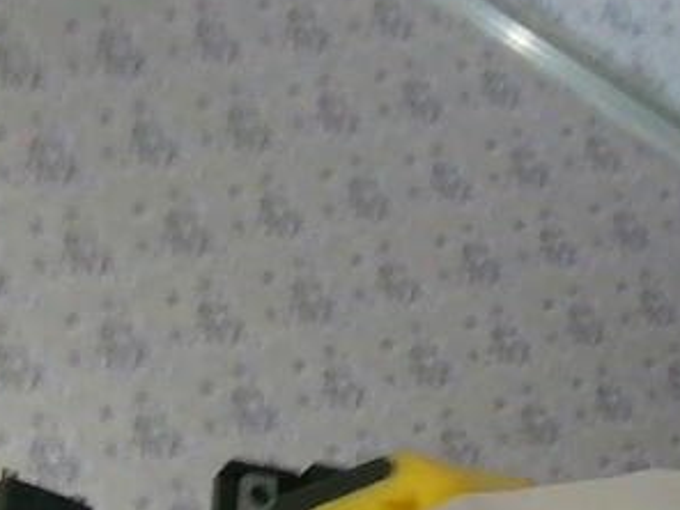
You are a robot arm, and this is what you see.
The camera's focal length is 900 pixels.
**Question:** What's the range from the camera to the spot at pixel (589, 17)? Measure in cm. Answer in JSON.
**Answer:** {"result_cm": 88.2}

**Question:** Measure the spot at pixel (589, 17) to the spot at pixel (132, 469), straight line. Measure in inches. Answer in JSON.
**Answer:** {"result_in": 24.0}

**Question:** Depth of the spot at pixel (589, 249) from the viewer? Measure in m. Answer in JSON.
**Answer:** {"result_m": 0.924}

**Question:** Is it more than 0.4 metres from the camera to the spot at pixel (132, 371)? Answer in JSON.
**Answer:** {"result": true}

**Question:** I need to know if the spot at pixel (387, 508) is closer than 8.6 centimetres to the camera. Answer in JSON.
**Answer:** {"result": false}

